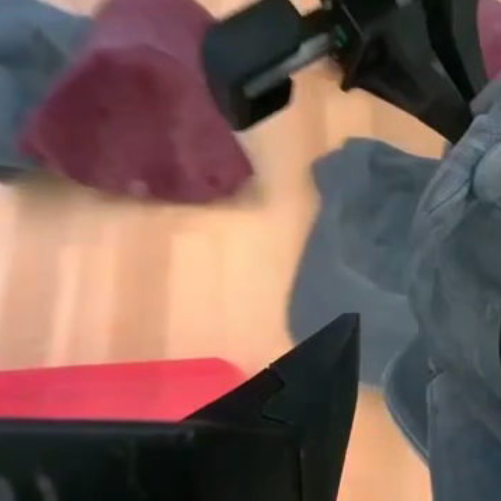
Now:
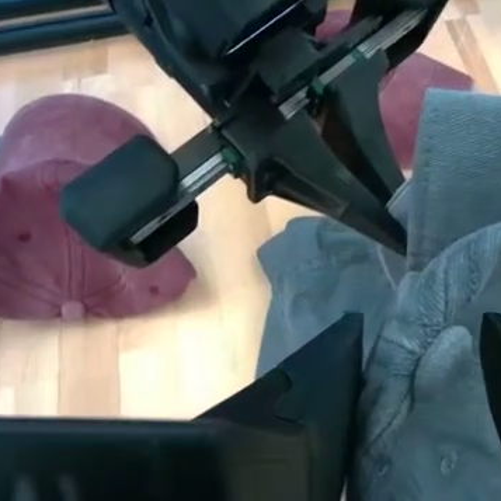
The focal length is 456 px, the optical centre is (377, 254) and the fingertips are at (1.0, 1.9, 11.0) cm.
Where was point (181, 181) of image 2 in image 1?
[301, 45]
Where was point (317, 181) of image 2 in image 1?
[414, 70]
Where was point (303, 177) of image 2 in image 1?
[403, 62]
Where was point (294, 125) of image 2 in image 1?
[407, 9]
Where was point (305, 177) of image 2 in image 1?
[405, 63]
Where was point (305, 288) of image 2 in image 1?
[353, 202]
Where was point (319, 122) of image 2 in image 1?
[425, 15]
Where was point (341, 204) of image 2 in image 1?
[429, 97]
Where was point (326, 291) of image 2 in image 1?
[372, 208]
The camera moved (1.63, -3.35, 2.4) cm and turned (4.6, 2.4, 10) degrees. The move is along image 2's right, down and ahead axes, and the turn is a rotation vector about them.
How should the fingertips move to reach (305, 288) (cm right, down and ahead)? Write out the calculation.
Same point in image 1: (353, 202)
Lens distortion: small
With the camera's turn undone = (353, 202) rotated by (-4.6, -2.4, -10) degrees = (329, 245)
Shift in y = 245 - 288 = -43 px
Pixels from centre = 245 - 254 = -9 px
Depth = (focal length * move down - pixels from centre * move ahead) / shift = (456 * (-3.35) - (-9) * 2.4) / (-43) = (-1527.6 - (-21.6)) / (-43) = -1506 / (-43) = 35.0 cm
Right of the camera = (x - centre x) * depth / focal length = (305 - 377) * 35.0 / 456 = -5.5 cm
Down from the camera = (y - centre y) * depth / focal length = (288 - 254) * 35.0 / 456 = 2.6 cm
Offset = (right, down, depth) - fingertips = (-5.5, 2.6, 35.0) - (1.0, 1.9, 11.0) = (-6.5, 0.7, 24.0) cm
Between the fingers? no
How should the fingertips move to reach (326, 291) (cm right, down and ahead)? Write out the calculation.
Same point in image 1: (372, 208)
Lens distortion: small
With the camera's turn undone = (372, 208) rotated by (-4.6, -2.4, -10) degrees = (348, 248)
Shift in y = 248 - 291 = -43 px
Pixels from centre = 248 - 254 = -6 px
Depth = (focal length * move down - pixels from centre * move ahead) / shift = (456 * (-3.35) - (-6) * 2.4) / (-43) = (-1527.6 - (-14.4)) / (-43) = -1513.2 / (-43) = 35.2 cm
Right of the camera = (x - centre x) * depth / focal length = (326 - 377) * 35.2 / 456 = -3.9 cm
Down from the camera = (y - centre y) * depth / focal length = (291 - 254) * 35.2 / 456 = 2.9 cm
Offset = (right, down, depth) - fingertips = (-3.9, 2.9, 35.2) - (1.0, 1.9, 11.0) = (-4.9, 1.0, 24.2) cm
Between the fingers? no
